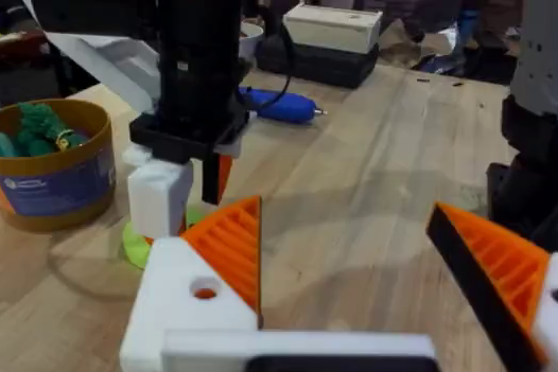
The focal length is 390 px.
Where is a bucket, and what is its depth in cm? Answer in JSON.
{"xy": [42, 164], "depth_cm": 35.7}
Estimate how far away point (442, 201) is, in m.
0.485
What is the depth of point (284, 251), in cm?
40.4
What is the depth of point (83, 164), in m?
0.382
